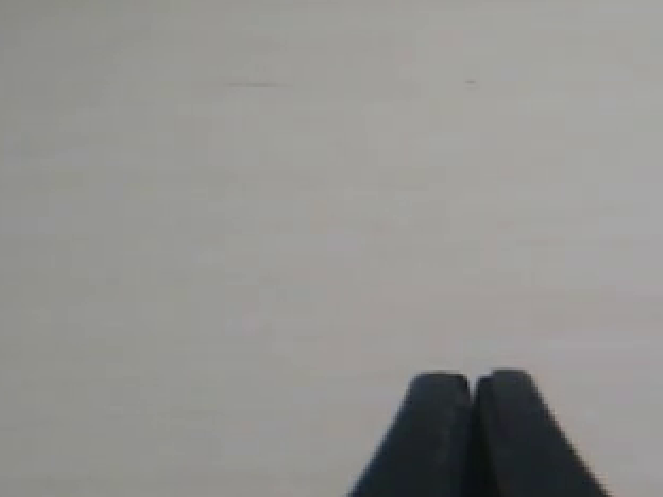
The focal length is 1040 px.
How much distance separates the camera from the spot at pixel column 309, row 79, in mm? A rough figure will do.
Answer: 565
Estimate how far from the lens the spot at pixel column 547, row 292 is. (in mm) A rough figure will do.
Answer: 413
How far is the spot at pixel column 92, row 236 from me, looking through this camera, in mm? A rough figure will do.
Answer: 462
